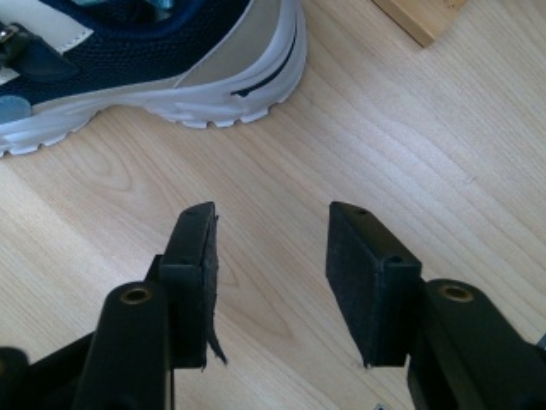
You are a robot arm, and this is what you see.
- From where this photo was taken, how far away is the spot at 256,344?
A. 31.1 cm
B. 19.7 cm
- B
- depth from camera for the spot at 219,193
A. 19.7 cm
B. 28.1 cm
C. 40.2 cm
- A
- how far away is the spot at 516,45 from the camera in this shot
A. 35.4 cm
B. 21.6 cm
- B
